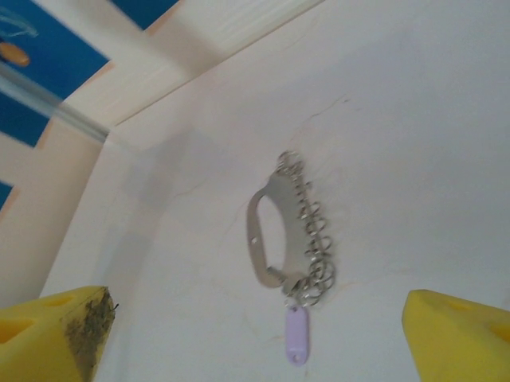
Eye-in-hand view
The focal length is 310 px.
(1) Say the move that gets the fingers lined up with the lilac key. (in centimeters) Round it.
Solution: right by 3; down by 17
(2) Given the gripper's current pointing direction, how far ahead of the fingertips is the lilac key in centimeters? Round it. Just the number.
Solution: 12
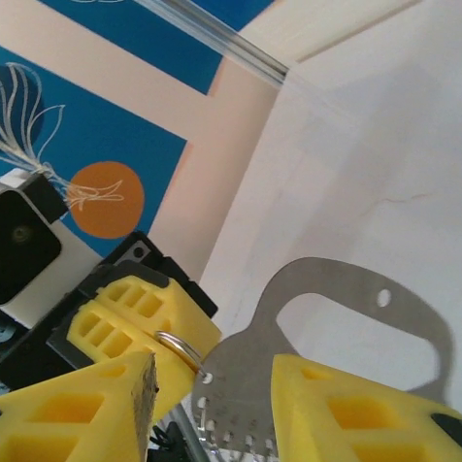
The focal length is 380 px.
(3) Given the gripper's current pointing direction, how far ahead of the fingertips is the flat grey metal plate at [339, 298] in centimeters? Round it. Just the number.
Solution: 29
